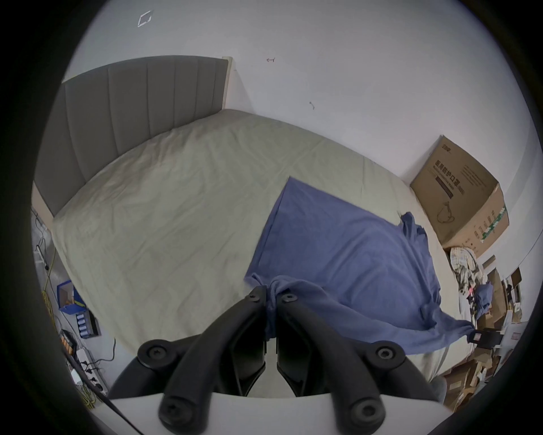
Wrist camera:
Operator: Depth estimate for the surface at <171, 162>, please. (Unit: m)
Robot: 0.397 m.
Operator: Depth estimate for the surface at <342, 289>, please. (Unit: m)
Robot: 0.263 m.
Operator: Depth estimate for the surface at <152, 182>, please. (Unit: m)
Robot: 0.330 m.
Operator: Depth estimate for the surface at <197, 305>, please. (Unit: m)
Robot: 0.196 m.
